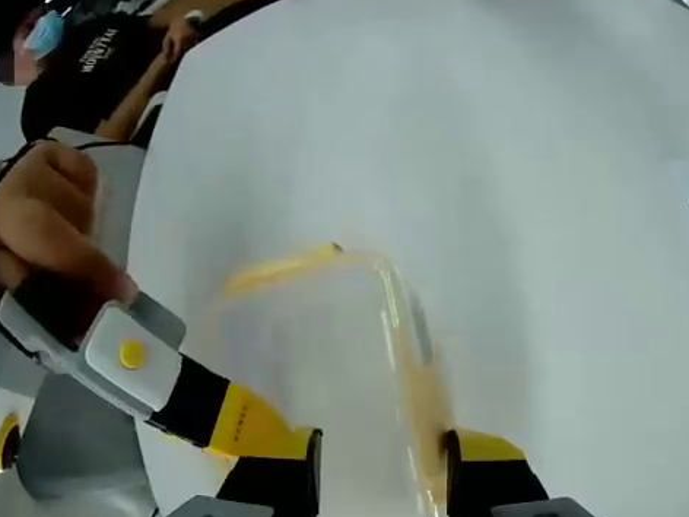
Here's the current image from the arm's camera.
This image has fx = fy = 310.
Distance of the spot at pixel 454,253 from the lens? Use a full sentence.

Along the camera's viewing axis, the spot at pixel 454,253 is 19.1cm out.

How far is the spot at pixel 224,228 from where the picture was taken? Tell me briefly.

The camera depth at the spot at pixel 224,228 is 26.1cm.

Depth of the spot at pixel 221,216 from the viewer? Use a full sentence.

The camera's distance to the spot at pixel 221,216 comes out to 26.6cm.

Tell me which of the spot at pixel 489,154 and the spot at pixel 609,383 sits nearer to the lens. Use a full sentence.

Between the spot at pixel 489,154 and the spot at pixel 609,383, the lens is nearest to the spot at pixel 609,383.

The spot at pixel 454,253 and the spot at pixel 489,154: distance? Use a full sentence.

The direct distance between the spot at pixel 454,253 and the spot at pixel 489,154 works out to 8.3cm.

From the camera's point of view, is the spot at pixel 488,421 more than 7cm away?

Yes.

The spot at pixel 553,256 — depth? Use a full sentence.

The spot at pixel 553,256 appears at a camera distance of 16.8cm.

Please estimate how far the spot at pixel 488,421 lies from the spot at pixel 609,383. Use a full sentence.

Between the spot at pixel 488,421 and the spot at pixel 609,383, the distance is 8.9cm.

